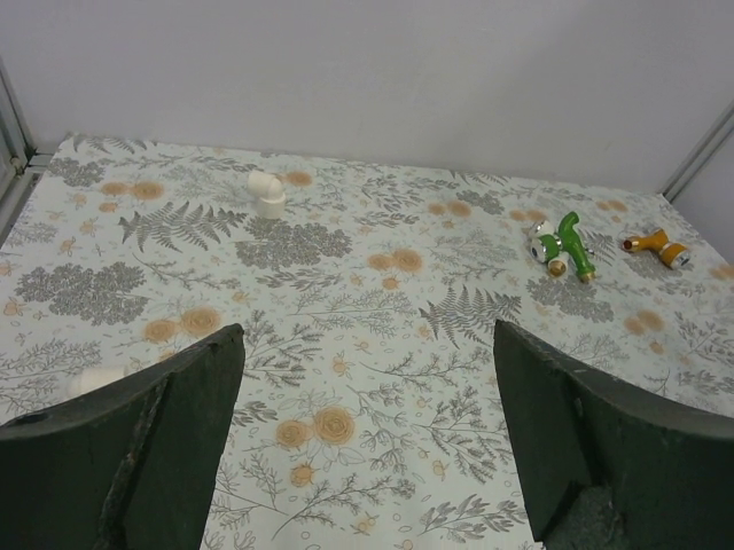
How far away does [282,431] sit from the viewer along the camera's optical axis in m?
0.416

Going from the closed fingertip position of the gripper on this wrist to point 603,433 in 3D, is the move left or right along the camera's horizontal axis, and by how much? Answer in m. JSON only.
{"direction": "right", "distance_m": 0.043}

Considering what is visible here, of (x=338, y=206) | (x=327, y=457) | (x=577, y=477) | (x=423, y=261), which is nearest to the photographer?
(x=577, y=477)

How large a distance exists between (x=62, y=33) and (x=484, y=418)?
68.7 centimetres

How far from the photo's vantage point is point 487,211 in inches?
29.44

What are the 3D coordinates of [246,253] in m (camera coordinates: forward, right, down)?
(0.561, -0.160, -0.028)

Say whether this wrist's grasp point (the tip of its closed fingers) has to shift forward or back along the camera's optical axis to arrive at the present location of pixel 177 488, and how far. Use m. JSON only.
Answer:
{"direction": "back", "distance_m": 0.050}

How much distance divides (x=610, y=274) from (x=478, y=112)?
337 mm

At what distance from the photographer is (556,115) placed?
77.8 centimetres

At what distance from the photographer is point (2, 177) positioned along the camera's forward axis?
1.905 feet

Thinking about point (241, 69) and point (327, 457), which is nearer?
point (327, 457)

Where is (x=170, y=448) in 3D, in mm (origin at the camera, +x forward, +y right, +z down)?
(95, -44, 37)

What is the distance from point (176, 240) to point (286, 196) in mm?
152

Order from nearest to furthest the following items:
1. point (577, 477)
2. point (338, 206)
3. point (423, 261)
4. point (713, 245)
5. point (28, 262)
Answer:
point (577, 477) → point (28, 262) → point (423, 261) → point (338, 206) → point (713, 245)

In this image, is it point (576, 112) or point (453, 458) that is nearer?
point (453, 458)

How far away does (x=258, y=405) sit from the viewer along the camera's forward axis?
429 mm

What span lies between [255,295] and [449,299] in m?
0.243

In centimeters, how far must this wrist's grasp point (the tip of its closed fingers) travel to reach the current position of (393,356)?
36.0

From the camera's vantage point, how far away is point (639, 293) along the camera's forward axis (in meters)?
0.681

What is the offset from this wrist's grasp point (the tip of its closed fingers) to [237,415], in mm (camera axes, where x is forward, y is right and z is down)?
(268, -125, 110)

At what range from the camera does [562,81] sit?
73.3cm

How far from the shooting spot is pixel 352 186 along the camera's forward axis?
0.712 metres

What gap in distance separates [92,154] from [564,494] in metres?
0.727

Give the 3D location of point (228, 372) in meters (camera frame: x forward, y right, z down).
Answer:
(0.135, -0.044, 0.029)

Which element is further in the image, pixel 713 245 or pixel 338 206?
pixel 713 245

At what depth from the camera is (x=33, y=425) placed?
69mm

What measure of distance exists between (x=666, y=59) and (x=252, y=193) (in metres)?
0.706
